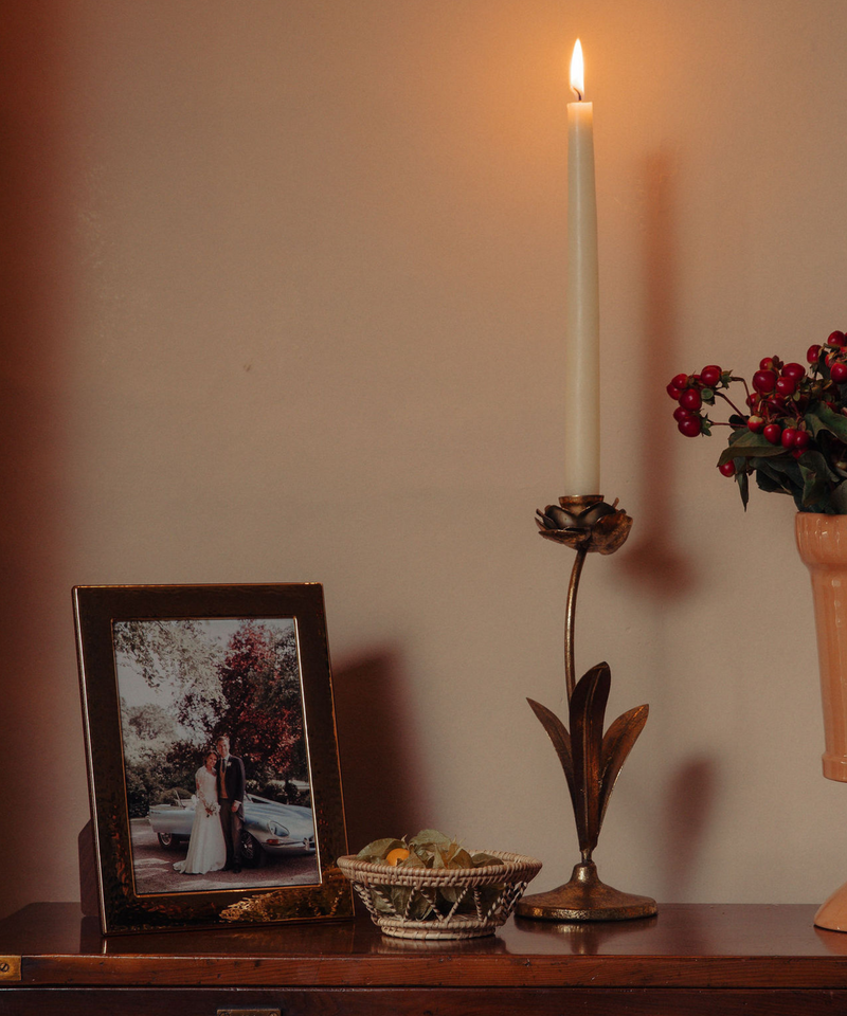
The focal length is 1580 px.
true width of the lit candle (centimetres) = 2
the gold photo frame_width (centimetres) = 16
the wedding photograph - width (centimetres) = 12
larger object (the lit candle vs the wedding photograph) = lit candle
